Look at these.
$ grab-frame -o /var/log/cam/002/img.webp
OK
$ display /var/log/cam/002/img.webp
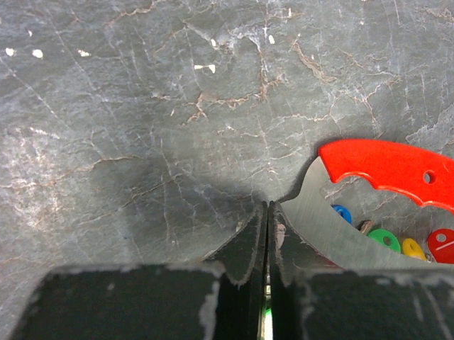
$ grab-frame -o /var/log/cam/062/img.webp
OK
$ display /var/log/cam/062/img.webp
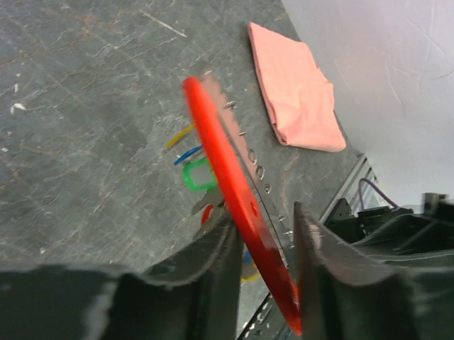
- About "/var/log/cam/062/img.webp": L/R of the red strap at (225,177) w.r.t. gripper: left
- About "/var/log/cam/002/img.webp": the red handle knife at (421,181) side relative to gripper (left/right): right
